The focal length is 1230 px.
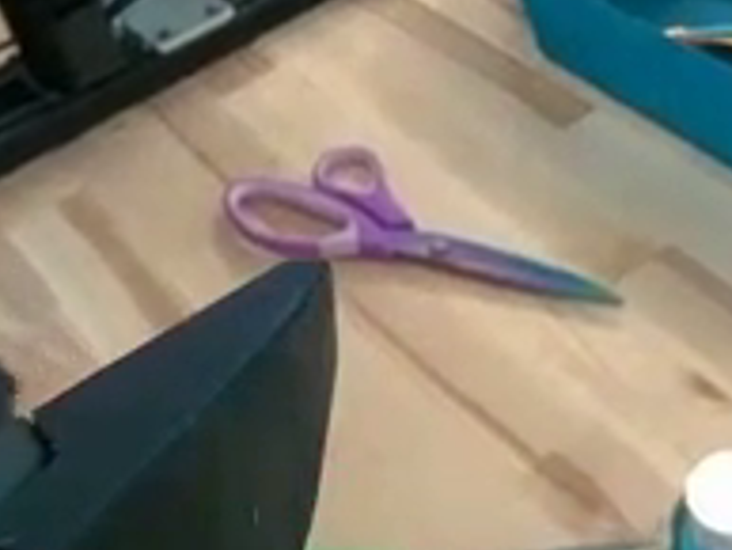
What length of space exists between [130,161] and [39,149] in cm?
5.5

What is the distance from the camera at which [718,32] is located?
63.4 cm

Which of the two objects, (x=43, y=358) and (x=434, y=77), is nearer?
(x=43, y=358)

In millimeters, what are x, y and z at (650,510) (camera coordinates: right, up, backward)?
(106, -86, -459)

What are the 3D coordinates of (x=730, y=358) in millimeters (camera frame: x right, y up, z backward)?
(149, -34, -497)

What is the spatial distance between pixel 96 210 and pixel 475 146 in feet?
0.642

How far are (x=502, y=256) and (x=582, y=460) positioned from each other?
0.368 ft

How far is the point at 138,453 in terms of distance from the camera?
0.073 m

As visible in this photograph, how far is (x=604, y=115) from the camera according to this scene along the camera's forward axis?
2.032 feet

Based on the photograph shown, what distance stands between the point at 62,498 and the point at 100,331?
21.13 inches

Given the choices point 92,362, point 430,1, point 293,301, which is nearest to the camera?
point 293,301

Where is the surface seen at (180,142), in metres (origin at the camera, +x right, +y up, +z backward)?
(-0.097, 0.073, -0.684)

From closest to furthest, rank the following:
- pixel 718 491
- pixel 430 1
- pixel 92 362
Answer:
pixel 718 491 < pixel 92 362 < pixel 430 1

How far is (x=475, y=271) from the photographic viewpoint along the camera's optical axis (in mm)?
557

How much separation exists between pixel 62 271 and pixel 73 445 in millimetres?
572

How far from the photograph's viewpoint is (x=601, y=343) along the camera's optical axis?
518 millimetres

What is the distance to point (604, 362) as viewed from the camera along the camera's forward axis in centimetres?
51.1

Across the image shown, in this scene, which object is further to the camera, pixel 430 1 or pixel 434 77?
pixel 430 1

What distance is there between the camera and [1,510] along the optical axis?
68 millimetres

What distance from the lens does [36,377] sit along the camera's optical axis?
0.583 m

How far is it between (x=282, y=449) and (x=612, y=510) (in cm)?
39.0

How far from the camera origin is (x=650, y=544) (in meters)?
0.446
